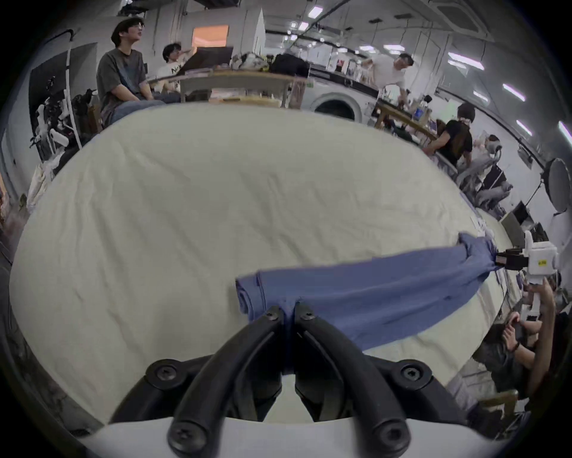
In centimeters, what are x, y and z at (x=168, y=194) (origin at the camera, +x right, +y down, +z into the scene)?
(-18.1, -5.3, 21.8)

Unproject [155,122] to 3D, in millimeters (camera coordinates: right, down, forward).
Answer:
(-477, -390, 412)

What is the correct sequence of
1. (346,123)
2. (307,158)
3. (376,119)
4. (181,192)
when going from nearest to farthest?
(181,192)
(307,158)
(346,123)
(376,119)

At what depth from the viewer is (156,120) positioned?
42.5 centimetres

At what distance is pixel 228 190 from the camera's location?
0.806ft

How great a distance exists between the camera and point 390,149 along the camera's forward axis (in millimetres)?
609

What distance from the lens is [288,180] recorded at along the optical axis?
28.7cm

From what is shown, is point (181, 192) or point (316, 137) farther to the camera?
point (316, 137)

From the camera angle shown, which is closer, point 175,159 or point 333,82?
point 175,159

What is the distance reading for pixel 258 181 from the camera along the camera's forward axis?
0.272 m

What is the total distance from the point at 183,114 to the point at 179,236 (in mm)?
614

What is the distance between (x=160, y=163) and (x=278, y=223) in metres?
0.269

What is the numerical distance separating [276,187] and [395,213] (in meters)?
0.238

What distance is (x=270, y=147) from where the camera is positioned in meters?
0.359

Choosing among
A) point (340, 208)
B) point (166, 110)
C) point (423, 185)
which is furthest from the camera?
point (166, 110)

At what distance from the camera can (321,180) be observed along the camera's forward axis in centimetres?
30.7

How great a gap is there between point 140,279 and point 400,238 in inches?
15.36

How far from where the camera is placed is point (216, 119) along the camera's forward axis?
462 mm

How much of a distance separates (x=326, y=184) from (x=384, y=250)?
0.157 metres

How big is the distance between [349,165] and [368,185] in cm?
7.9

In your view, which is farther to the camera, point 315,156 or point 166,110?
point 166,110

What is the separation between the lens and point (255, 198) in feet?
0.808

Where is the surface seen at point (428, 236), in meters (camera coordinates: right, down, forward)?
(0.299, 0.015, 0.277)
